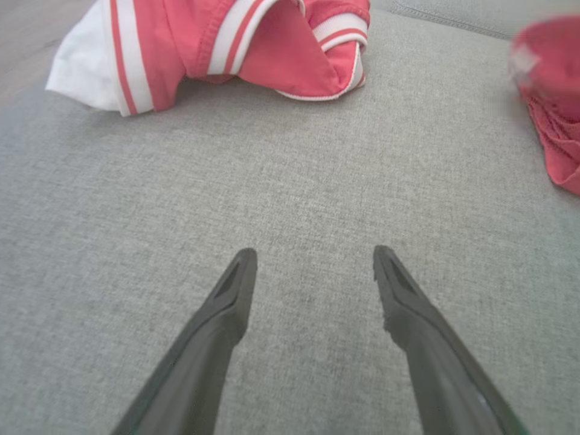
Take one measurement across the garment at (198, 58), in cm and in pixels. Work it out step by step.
True size ≈ 16.6 cm
Endpoints: (55, 58), (360, 58)
Size in pixels = 360 - 55 = 305 px
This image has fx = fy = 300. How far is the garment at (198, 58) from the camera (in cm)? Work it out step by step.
Distance = focal length · true size / size in pixels = 300 · 16.6 / 305 = 16.3 cm
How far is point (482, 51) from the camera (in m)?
0.267
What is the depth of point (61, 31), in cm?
91.5
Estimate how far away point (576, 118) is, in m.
0.161
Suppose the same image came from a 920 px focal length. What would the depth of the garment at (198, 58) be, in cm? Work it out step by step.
Distance = focal length · true size / size in pixels = 920 · 16.6 / 305 = 50.1 cm
